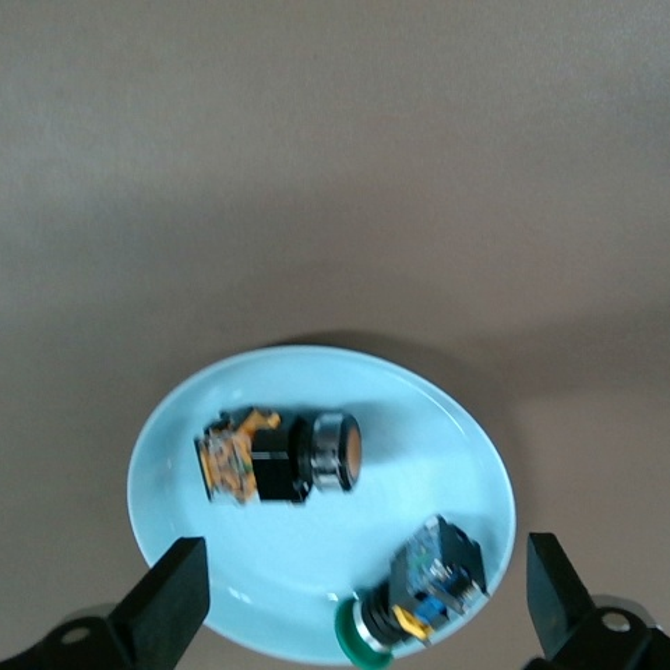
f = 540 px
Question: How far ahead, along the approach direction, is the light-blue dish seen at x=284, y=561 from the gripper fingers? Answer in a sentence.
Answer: For the fingertips to be even with the light-blue dish, the arm must advance 11.8 centimeters.

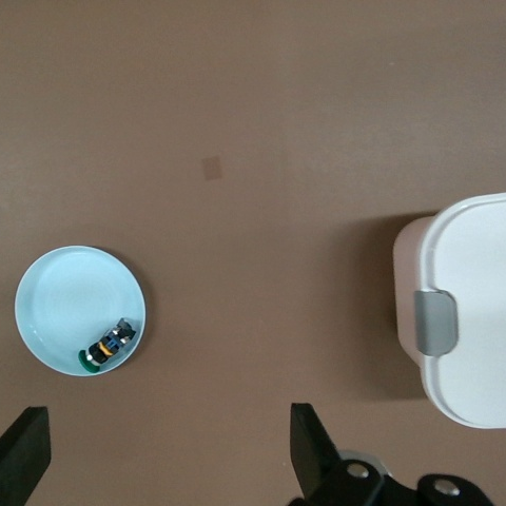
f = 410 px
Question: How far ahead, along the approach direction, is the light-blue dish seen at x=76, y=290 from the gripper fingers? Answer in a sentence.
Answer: For the fingertips to be even with the light-blue dish, the arm must advance 41.2 centimeters.

